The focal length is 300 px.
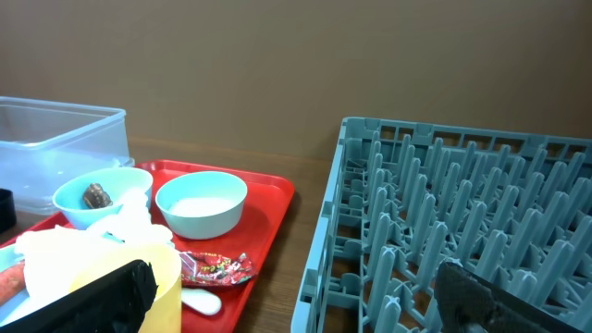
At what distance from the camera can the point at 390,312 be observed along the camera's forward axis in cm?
22.1

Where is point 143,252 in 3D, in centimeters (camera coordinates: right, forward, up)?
(-11.6, 23.3, -6.8)

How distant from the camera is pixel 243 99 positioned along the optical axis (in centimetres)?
62.2

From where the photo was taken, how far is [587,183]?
387 mm

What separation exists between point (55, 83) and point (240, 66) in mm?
471

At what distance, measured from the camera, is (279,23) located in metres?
0.545

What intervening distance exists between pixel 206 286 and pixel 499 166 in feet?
1.638

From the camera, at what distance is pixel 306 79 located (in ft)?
1.894

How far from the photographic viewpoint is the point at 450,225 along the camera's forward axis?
0.398m

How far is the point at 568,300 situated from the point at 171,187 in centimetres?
47.0

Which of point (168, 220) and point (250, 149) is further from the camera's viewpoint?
point (250, 149)

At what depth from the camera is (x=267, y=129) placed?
0.639 metres

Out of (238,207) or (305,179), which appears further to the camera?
(305,179)

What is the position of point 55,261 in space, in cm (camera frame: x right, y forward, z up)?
(-23.4, 29.3, -9.4)

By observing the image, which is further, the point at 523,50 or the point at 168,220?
the point at 523,50

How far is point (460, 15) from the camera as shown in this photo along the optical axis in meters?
0.482

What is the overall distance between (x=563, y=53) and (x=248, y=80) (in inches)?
21.15

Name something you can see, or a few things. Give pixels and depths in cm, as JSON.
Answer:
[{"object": "rack", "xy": [319, 244], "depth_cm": 23.8}, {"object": "white spoon", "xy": [199, 299], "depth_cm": 29.1}]
